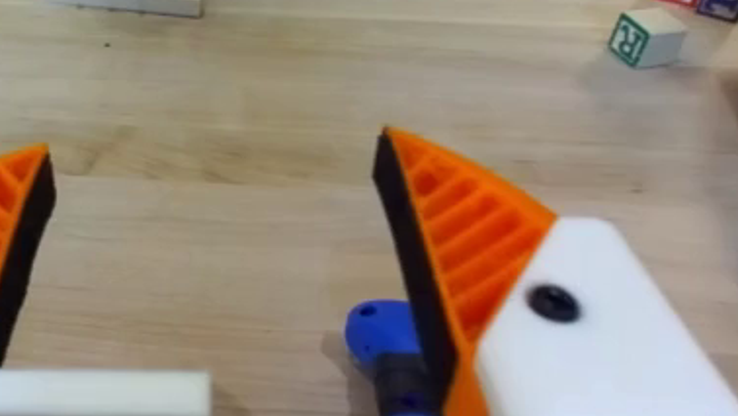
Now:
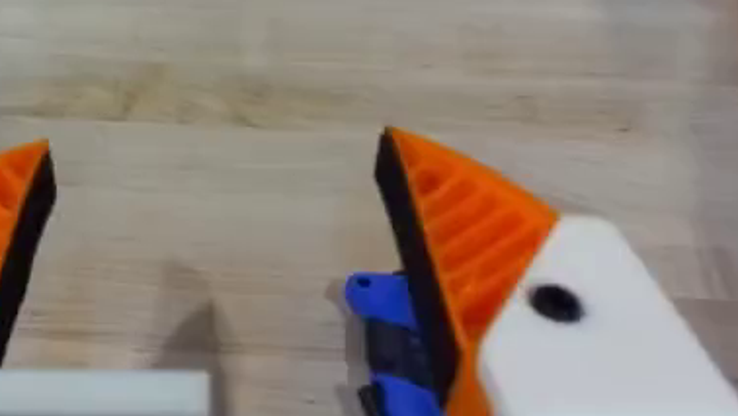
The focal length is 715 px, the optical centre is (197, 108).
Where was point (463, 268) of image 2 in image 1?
on the gripper
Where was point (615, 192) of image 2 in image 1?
[643, 248]
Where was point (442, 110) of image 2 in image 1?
hidden
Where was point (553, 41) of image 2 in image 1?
[542, 116]
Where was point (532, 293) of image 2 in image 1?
on the gripper
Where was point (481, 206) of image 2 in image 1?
on the gripper
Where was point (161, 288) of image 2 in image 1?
[117, 342]
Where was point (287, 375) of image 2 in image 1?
out of view
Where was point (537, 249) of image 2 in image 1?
on the gripper
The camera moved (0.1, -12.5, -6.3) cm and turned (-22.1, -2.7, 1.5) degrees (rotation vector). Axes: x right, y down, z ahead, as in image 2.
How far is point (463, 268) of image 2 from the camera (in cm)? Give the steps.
In image 1: it moves with the camera, so can't triangulate
Estimated depth: about 13.2 cm
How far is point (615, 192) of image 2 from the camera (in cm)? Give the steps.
In image 1: (643, 248)
Lens distortion: small
Corrected for the turn = (643, 248) rotated by (22.1, 2.7, -1.5) degrees = (693, -44)
Shift in y = -44 - 192 = -236 px
Pixels from centre = -44 - 108 = -152 px
Depth = (focal length * move down - pixels from centre * move ahead) / shift = (715 * (-12.5) - (-152) * (-6.3)) / (-236) = (-8937.5 - 957.6) / (-236) = -9895.1 / (-236) = 41.9 cm
